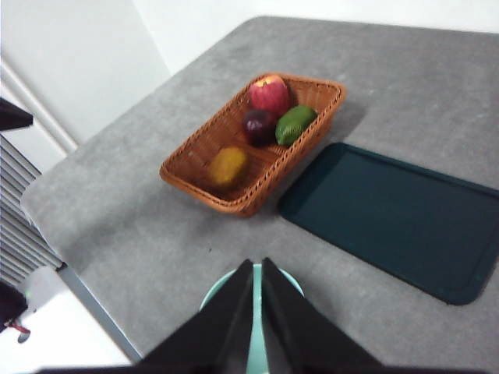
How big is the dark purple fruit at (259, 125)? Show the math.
Real size ≈ 6.0 cm
Edges: (257, 146), (261, 109)
Size in pixels = √((261 − 257)² + (146 − 109)²) = 37 px
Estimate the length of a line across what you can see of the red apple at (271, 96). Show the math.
Real size ≈ 6.6 cm
Edges: (253, 106), (287, 89)
Size in pixels = √((287 − 253)² + (106 − 89)²) = 38 px
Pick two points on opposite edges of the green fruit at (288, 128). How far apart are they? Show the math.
Real size ≈ 7.3 cm
Edges: (277, 140), (309, 107)
Size in pixels = √((309 − 277)² + (140 − 107)²) = 46 px
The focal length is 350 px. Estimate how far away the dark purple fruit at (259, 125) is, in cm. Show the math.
Depth = focal length × real size ÷ size in pixels = 350 × 6.0 ÷ 37 = 56.8 cm
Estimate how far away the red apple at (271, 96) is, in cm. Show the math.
Depth = focal length × real size ÷ size in pixels = 350 × 6.6 ÷ 38 = 60.8 cm
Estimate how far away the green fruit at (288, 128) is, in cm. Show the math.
Depth = focal length × real size ÷ size in pixels = 350 × 7.3 ÷ 46 = 55.5 cm
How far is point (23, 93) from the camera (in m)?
1.25
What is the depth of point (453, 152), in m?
0.50
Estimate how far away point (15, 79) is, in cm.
121.4
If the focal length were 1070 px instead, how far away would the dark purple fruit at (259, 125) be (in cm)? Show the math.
Depth = focal length × real size ÷ size in pixels = 1070 × 6.0 ÷ 37 = 173.5 cm
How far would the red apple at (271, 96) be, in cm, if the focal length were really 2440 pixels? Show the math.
Depth = focal length × real size ÷ size in pixels = 2440 × 6.6 ÷ 38 = 423.8 cm
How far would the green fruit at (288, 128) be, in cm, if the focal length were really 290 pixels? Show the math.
Depth = focal length × real size ÷ size in pixels = 290 × 7.3 ÷ 46 = 46.0 cm
